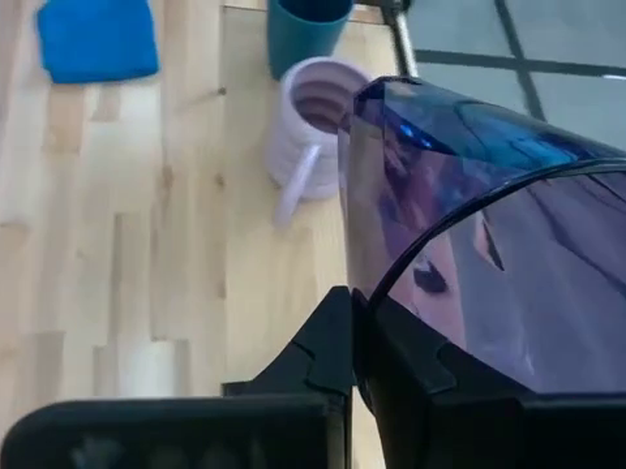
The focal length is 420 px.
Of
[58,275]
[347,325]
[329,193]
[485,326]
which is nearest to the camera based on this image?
[347,325]

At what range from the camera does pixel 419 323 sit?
0.08m

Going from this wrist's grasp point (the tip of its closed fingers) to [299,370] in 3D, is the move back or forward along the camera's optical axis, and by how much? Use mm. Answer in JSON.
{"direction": "back", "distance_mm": 44}

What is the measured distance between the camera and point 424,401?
6.3cm

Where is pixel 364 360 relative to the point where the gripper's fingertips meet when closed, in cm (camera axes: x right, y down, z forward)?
(-0.2, 1.1, -1.1)

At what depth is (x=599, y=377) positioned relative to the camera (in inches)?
4.91

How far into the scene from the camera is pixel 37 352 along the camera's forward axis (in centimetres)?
45.0

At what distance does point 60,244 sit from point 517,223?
1.651 ft

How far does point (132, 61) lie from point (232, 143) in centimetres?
27.4

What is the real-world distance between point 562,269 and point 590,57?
8.042 ft

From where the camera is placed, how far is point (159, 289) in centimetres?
49.6

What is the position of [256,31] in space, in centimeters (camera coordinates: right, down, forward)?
(-6.2, -22.2, 46.6)

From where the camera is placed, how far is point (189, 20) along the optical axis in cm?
63.7

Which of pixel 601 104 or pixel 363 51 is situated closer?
pixel 363 51

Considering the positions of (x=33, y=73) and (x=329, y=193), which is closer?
(x=329, y=193)

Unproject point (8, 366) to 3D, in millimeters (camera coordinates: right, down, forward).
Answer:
(-311, 135, 440)

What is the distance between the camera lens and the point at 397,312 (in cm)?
9.0

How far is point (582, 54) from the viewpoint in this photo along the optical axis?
2.03 m

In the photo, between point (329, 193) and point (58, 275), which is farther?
point (58, 275)

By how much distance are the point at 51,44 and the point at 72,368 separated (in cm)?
41.5

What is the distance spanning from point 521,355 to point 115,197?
502 millimetres

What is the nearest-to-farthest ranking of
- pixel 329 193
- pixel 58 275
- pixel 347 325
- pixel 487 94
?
pixel 347 325 < pixel 329 193 < pixel 58 275 < pixel 487 94

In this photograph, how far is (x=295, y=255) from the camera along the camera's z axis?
15.25 inches

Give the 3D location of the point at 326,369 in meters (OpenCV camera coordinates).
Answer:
(0.002, 0.021, 0.065)

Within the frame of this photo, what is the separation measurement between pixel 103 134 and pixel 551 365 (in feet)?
1.85

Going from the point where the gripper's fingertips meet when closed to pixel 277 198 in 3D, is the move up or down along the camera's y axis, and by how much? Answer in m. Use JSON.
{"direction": "up", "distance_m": 0.052}

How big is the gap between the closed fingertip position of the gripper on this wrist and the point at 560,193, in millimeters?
69
